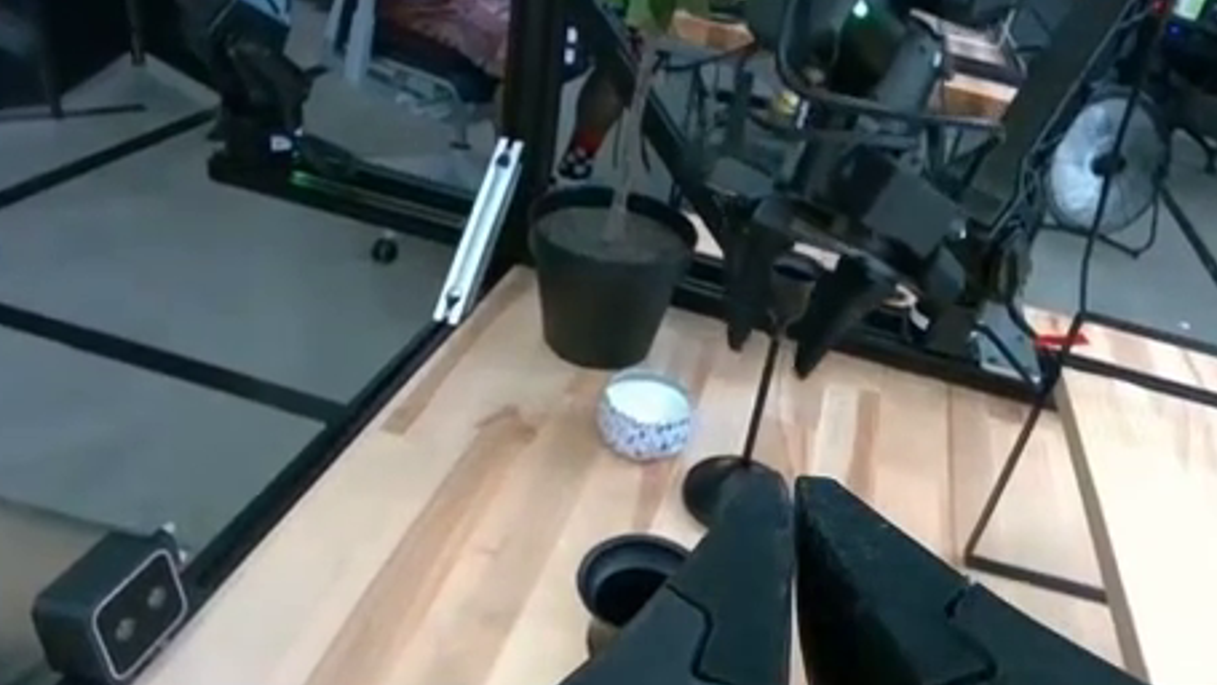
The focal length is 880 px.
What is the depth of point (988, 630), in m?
0.07
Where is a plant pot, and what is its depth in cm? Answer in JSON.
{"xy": [608, 279], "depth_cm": 58.3}
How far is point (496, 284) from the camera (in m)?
0.70
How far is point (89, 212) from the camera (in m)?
2.17
